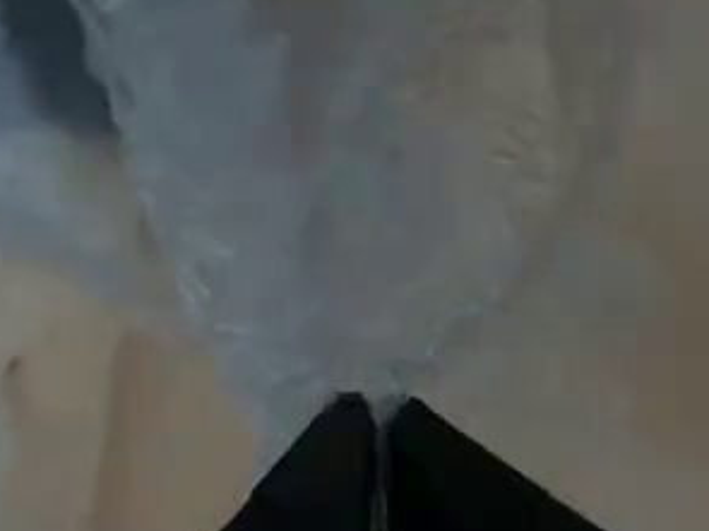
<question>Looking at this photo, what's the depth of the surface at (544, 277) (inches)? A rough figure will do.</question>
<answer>8 inches</answer>
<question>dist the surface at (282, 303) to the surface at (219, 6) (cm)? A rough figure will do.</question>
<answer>8 centimetres</answer>
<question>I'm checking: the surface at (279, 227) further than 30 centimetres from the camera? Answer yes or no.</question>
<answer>no</answer>
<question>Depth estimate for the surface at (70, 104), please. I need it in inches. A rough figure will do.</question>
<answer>9 inches</answer>
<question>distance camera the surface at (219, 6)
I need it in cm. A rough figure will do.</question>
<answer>21 centimetres</answer>
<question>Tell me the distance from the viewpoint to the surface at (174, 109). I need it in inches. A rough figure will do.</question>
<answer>8 inches</answer>
